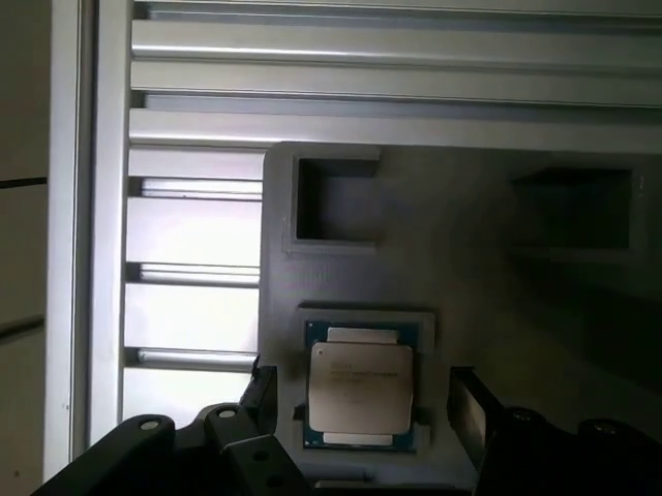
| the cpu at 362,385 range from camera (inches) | 6.5 |
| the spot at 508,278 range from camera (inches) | 7.0 |
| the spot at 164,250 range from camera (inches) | 7.4 |
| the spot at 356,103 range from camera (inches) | 7.3 |
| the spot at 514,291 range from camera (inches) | 7.0 |
